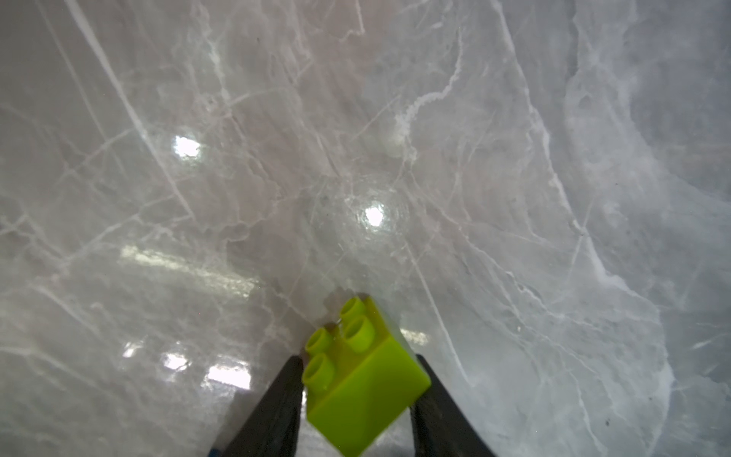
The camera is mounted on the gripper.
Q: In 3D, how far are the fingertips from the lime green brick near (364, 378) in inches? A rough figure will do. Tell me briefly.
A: The fingertips are 1 inch from the lime green brick near (364, 378).
